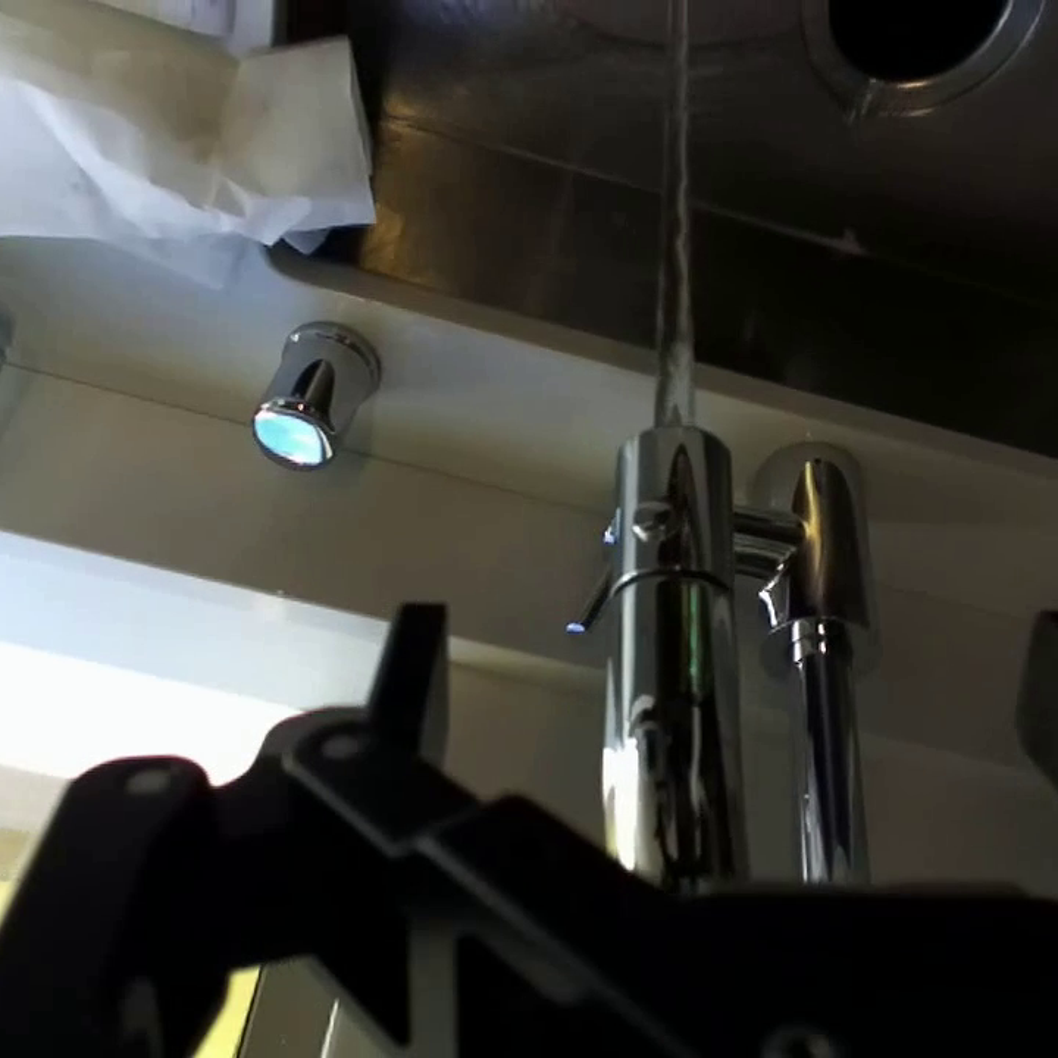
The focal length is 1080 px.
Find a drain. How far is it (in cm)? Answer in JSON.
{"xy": [905, 53], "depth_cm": 56.1}
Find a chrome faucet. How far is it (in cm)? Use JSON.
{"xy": [676, 563], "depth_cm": 23.6}
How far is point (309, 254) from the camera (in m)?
0.502
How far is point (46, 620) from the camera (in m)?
0.531
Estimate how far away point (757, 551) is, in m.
0.485
